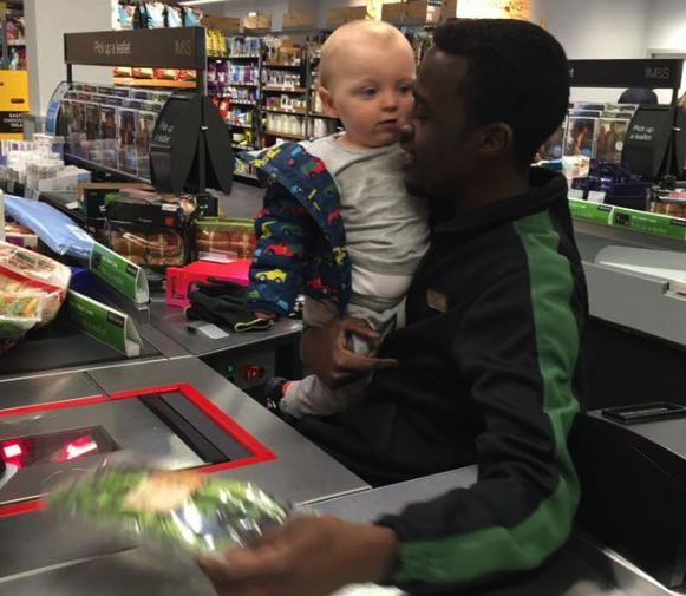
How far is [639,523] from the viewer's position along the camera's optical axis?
101 cm

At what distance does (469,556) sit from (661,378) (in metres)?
2.25

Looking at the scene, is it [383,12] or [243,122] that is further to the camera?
[243,122]

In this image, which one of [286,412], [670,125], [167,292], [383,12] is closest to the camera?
[286,412]

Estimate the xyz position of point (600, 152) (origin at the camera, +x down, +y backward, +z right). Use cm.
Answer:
(-85, -458, 151)

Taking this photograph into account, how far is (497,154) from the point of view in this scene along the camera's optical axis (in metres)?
1.15

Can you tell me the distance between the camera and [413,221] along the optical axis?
1.43m

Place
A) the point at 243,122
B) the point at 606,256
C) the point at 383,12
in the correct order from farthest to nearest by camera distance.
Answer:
the point at 243,122, the point at 383,12, the point at 606,256

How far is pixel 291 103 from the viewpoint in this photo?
465 inches

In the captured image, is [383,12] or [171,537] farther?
[383,12]

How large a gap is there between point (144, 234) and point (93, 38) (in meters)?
1.88

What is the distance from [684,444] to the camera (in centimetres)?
96

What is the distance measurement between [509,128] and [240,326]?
116 centimetres

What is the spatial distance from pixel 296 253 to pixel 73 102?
324 centimetres

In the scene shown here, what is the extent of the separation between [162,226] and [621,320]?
1.82 metres

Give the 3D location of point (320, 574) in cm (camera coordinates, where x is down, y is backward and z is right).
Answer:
(28, -78, -2)

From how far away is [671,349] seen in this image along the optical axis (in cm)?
285

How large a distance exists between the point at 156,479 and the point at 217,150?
204 cm

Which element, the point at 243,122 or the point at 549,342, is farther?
the point at 243,122

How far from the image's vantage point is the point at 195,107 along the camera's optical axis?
2.74 m

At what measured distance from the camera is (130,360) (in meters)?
1.86

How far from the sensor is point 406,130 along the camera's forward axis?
125cm

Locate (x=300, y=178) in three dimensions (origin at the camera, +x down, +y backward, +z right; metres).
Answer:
(-0.22, -1.43, -0.08)
